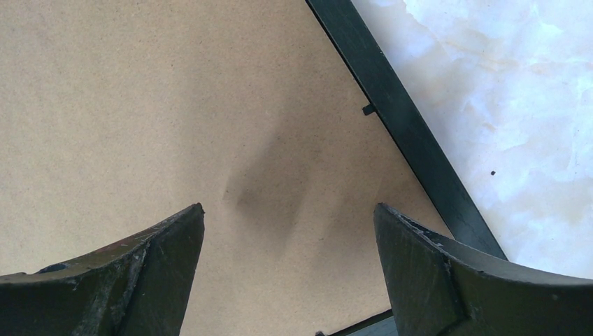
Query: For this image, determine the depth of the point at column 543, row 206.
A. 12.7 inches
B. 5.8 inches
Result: B
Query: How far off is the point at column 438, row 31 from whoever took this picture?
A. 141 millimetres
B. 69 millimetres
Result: A
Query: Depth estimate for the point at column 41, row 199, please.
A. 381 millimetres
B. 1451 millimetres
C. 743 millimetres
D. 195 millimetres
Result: D
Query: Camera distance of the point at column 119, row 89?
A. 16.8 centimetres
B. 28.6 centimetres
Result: A
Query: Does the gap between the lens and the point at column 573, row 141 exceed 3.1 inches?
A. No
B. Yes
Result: B
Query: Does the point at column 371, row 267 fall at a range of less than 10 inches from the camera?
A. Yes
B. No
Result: A
